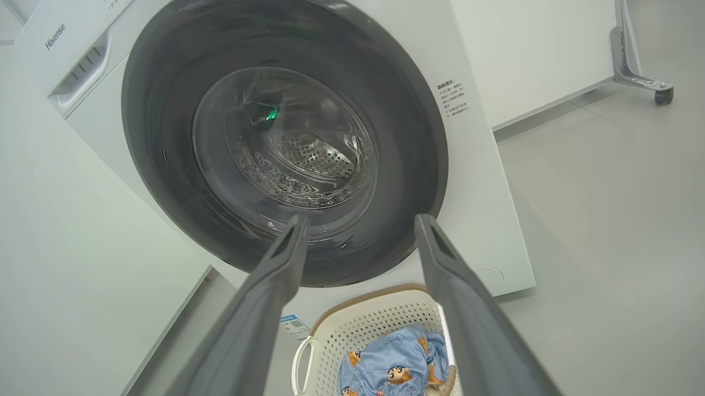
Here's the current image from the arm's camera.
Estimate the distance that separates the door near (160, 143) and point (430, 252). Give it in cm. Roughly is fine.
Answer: 44 cm
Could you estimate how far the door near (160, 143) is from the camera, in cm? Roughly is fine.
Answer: 40 cm
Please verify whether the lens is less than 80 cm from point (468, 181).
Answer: yes
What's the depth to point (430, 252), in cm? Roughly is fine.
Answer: 9 cm
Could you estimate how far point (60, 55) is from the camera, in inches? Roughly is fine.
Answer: 14 in
